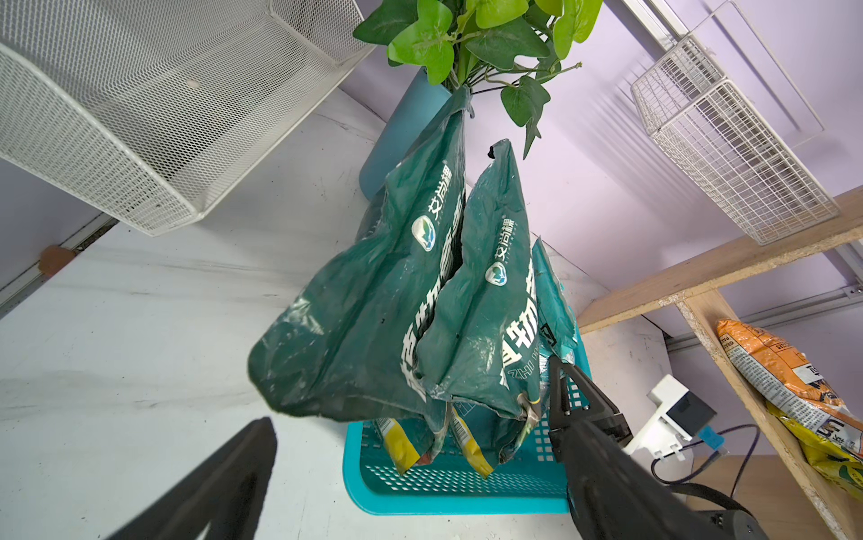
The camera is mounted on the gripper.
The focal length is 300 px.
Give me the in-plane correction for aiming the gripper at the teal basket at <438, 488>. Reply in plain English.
Needs 12 mm to the right and 210 mm down to point at the teal basket at <438, 488>.
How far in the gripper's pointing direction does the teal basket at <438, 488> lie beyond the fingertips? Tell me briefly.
About 100 mm along the axis.
